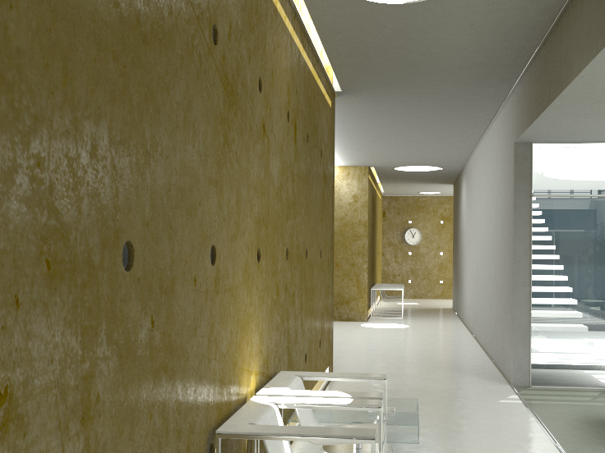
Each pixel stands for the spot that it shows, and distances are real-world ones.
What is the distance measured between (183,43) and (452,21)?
3442 millimetres

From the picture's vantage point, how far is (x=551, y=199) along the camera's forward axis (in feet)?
26.1

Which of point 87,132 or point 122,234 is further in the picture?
point 122,234

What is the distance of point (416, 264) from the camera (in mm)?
23029

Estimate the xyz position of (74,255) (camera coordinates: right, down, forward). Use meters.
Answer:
(-0.60, 0.08, 1.95)

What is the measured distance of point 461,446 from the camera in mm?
5447

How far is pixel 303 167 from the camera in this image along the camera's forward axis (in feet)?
20.0

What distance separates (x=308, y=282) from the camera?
21.0 feet

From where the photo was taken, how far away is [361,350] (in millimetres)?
10862

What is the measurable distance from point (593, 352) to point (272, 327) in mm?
4638

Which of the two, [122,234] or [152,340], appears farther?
[152,340]

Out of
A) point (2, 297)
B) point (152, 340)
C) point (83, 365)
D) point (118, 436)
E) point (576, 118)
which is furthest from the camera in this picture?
point (576, 118)

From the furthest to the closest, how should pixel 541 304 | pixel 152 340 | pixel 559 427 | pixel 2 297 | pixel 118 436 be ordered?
pixel 541 304 → pixel 559 427 → pixel 152 340 → pixel 118 436 → pixel 2 297

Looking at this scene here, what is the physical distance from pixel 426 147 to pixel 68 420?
1119 centimetres

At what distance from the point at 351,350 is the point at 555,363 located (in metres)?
3.64

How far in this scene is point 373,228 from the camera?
17743 mm

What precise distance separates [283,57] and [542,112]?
2.53 m

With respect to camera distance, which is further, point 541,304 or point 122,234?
point 541,304

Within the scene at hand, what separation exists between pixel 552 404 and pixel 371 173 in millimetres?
10353

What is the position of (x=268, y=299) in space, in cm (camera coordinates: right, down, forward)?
(-21, 46, 459)

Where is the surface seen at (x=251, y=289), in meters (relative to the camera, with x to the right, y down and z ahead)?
(-0.29, 0.35, 4.09)

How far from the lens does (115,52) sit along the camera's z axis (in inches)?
87.8

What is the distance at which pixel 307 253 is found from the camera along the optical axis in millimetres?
6328
